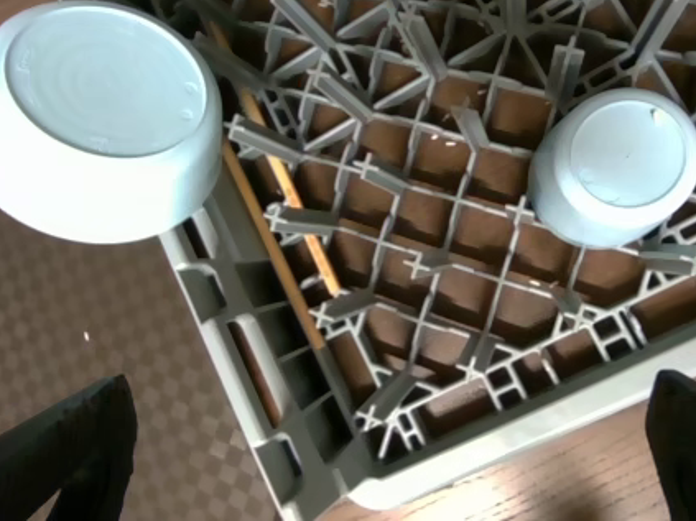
Operator: Ignoring left-right and up-down, how far ahead of the fingers along the gripper's axis is the small white cup @ (617, 160)? Roughly is fine.
Robot: About 133 millimetres
Operator: If the hand keeps moving straight where it points, how far until the fingertips are level with the white bowl @ (91, 110)? Roughly is fine.
Robot: About 154 millimetres
Operator: The small white cup @ (617, 160) sits on which side of the fingers, left or right?
Robot: Right
Operator: The gripper needs to line up with the white bowl @ (91, 110); what side-to-side move does that take? Roughly is fine.
Robot: Left: 131 millimetres
Operator: Should the gripper go up or down in the onboard camera view so it's aimed squarely at the white bowl @ (91, 110)?
Robot: Up
